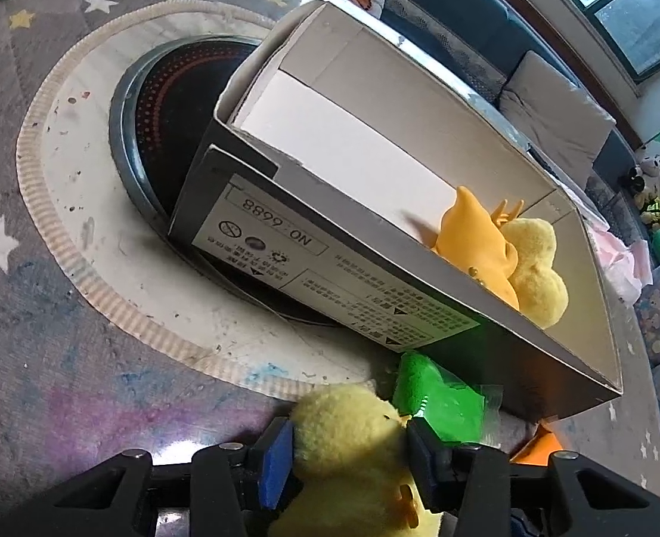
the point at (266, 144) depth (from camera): 15.0 centimetres
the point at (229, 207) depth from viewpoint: 16.3 centimetres
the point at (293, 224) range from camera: 16.2 centimetres
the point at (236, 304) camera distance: 19.8 centimetres
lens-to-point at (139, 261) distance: 17.9 centimetres
